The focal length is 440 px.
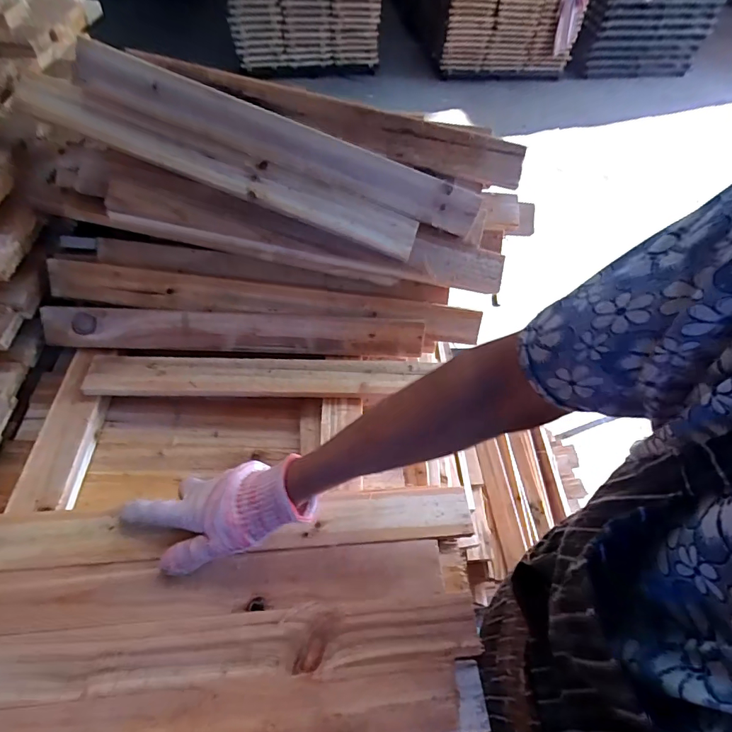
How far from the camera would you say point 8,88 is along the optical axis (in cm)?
51.4

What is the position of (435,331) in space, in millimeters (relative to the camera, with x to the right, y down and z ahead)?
(100, -49, 626)

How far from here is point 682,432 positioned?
22.6cm

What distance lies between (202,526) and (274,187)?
15.35 inches

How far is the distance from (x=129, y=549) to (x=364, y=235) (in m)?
0.43

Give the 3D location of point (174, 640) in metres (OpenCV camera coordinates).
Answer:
(-0.168, 0.241, 0.384)

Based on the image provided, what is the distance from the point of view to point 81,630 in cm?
38.3

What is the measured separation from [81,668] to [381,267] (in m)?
0.51

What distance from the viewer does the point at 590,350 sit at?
26.4cm

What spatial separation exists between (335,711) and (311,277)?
1.560ft

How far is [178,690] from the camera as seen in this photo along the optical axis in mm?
364

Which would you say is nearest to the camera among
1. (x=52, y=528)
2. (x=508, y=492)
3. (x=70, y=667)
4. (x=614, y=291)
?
(x=614, y=291)

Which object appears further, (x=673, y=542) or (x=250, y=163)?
(x=250, y=163)

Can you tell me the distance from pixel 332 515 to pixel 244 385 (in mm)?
205

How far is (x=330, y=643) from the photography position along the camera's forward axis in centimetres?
39.4

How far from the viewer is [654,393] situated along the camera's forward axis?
24.4 centimetres

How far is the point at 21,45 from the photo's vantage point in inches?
21.25

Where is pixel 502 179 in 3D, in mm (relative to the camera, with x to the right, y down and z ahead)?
(172, -235, 550)

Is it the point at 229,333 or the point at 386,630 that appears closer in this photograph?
the point at 386,630

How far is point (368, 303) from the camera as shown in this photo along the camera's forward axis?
23.85 inches

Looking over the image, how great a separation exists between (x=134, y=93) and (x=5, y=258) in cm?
24.3

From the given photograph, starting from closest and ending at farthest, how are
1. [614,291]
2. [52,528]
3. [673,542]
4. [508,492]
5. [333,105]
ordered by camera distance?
[673,542] < [614,291] < [52,528] < [333,105] < [508,492]

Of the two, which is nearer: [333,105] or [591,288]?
[591,288]
